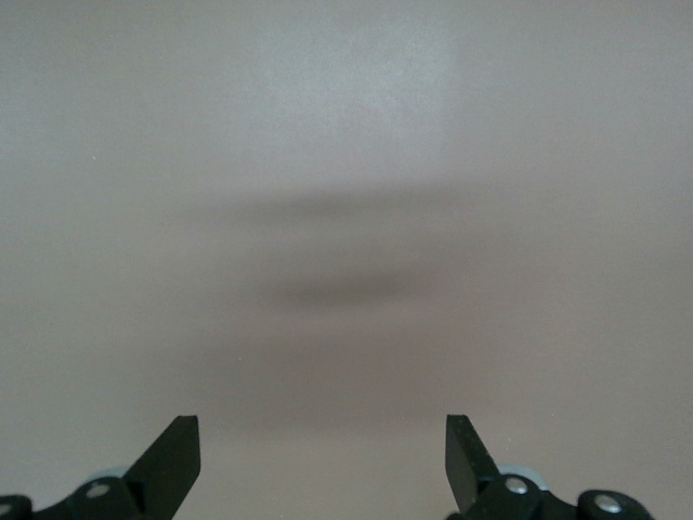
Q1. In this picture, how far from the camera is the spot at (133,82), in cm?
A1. Its depth is about 43.1 cm.

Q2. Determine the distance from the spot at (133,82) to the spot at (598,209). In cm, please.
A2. Around 51.9 cm, point to point.

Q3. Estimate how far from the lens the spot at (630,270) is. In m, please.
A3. The spot at (630,270) sits about 0.487 m away.

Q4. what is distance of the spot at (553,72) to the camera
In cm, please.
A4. Roughly 42.5 cm.

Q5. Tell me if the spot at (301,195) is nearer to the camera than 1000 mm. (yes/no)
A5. yes

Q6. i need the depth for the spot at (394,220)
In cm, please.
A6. Estimated at 47.2 cm.

